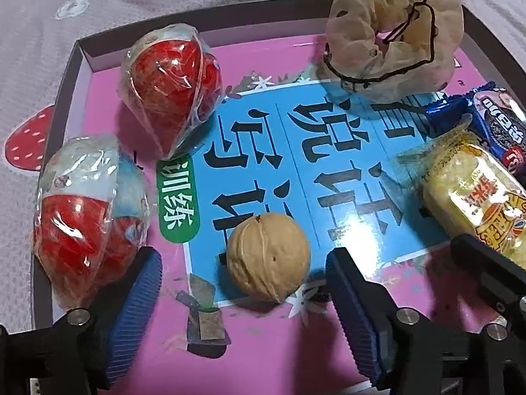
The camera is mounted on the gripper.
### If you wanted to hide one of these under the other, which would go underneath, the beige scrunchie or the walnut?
the walnut

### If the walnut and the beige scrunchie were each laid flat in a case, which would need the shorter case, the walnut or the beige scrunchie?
the walnut

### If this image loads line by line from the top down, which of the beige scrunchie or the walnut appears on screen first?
the beige scrunchie

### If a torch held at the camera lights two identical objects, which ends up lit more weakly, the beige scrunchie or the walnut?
the beige scrunchie

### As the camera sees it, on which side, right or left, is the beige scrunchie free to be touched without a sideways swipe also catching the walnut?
right

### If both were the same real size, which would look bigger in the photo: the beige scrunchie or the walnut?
the walnut

